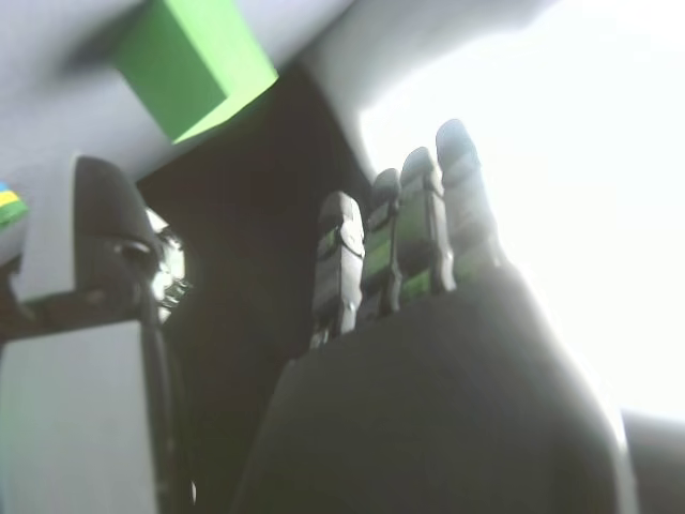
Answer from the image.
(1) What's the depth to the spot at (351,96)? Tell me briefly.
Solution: Somewhere near 525 mm.
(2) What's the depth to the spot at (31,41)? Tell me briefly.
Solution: Somewhere near 156 mm.
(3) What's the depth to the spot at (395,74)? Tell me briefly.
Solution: Somewhere near 456 mm.
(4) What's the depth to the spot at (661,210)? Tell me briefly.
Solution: Somewhere near 365 mm.
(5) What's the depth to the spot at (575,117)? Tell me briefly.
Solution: Somewhere near 369 mm.
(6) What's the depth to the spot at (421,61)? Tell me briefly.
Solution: Somewhere near 427 mm.
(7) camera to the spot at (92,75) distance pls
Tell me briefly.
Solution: Depth: 222 mm.
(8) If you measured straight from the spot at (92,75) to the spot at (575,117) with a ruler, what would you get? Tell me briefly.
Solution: They're about 424 mm apart.
